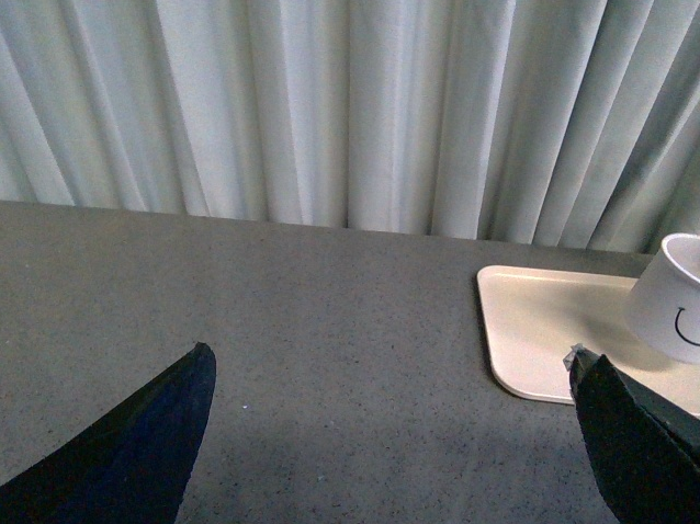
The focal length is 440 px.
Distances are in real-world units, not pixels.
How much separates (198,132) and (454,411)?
51.3cm

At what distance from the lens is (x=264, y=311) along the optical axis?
1.673 ft

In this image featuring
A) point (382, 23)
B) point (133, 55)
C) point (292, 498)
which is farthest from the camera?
point (133, 55)

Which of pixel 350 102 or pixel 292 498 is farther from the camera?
pixel 350 102

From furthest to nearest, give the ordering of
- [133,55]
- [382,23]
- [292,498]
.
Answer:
[133,55] > [382,23] > [292,498]

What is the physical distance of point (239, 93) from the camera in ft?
2.08

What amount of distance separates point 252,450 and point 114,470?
0.31 meters

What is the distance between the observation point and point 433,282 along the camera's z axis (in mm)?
576

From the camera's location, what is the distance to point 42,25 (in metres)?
0.59

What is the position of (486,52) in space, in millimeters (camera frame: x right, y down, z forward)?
(164, -253, 527)

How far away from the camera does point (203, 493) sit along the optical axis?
313 mm

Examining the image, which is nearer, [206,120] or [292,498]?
[292,498]

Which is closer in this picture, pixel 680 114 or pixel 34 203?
pixel 680 114

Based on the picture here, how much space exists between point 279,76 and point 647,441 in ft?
1.93

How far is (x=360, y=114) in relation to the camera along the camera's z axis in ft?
1.98

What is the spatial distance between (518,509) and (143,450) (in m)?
0.32

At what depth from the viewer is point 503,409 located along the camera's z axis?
388 mm

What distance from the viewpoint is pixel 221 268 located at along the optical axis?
597mm

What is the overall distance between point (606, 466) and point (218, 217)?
718mm

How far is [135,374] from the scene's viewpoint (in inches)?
16.39

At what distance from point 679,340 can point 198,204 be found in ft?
2.16

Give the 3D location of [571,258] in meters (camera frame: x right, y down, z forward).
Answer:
(0.325, -0.006, 0.641)

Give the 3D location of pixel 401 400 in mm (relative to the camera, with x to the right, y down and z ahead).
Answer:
(46, 126, 395)
